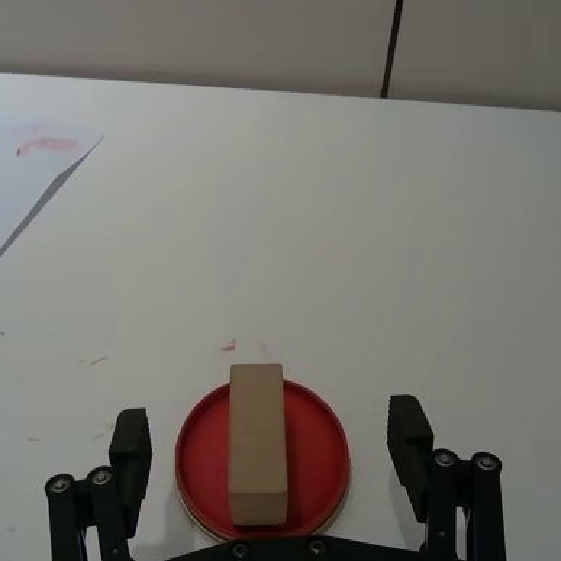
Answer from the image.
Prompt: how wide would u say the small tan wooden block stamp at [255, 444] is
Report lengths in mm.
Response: Approx. 18 millimeters

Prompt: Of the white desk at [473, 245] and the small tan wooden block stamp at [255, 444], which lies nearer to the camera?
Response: The small tan wooden block stamp

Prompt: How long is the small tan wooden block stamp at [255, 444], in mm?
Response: Approx. 53 millimeters

